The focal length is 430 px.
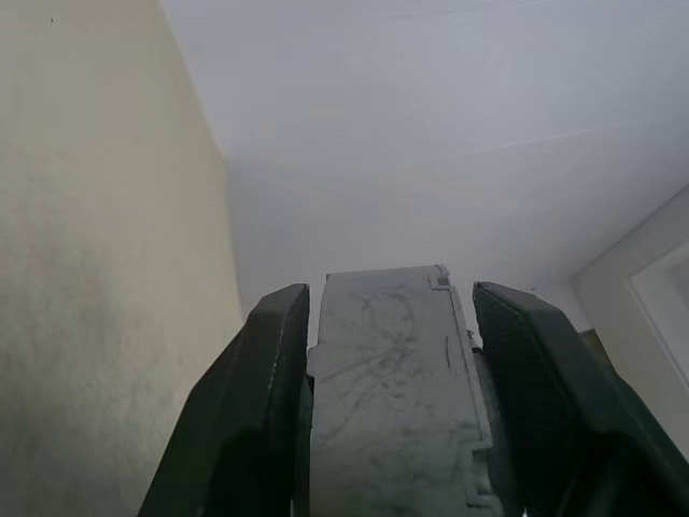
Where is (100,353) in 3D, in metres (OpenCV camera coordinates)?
(-0.115, 0.044, 0.199)

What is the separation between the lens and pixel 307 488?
2.54 inches

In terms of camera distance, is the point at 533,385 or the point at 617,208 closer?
the point at 533,385

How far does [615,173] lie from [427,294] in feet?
3.451

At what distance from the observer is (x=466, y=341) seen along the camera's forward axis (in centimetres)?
7.7

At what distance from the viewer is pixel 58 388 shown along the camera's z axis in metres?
0.162

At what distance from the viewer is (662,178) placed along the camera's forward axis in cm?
95.5

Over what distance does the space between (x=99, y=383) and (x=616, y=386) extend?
202 mm

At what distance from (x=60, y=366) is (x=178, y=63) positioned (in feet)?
1.653

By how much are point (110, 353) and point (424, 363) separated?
0.189 m

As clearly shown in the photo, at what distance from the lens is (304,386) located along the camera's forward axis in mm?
76

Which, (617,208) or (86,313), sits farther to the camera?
(617,208)

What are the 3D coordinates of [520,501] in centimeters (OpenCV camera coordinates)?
(2.8, 3.8, 6.7)

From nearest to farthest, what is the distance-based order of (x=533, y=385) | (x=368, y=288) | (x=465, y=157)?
(x=533, y=385) → (x=368, y=288) → (x=465, y=157)

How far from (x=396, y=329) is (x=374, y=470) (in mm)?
26

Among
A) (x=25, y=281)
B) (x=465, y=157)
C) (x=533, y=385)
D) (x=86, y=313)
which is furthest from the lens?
(x=465, y=157)

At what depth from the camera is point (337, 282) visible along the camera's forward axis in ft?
0.309

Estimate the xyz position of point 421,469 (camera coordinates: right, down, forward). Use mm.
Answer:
(11, 30, 61)

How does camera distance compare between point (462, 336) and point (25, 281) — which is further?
point (25, 281)

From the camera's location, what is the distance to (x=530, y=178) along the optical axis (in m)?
0.913

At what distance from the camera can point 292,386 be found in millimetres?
71

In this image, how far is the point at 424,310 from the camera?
84 mm
